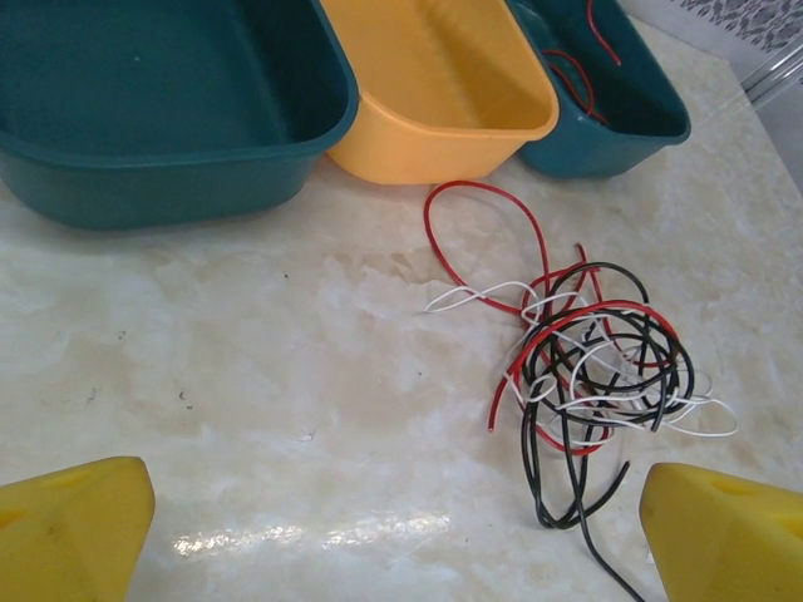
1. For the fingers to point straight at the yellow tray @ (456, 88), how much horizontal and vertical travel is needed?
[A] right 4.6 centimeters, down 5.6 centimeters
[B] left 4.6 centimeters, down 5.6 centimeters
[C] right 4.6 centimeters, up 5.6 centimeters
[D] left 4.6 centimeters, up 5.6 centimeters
[C] right 4.6 centimeters, up 5.6 centimeters
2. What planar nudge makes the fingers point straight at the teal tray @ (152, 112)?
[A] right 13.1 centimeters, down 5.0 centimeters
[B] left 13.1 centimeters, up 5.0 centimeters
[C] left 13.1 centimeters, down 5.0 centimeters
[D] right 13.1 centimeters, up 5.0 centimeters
[B] left 13.1 centimeters, up 5.0 centimeters
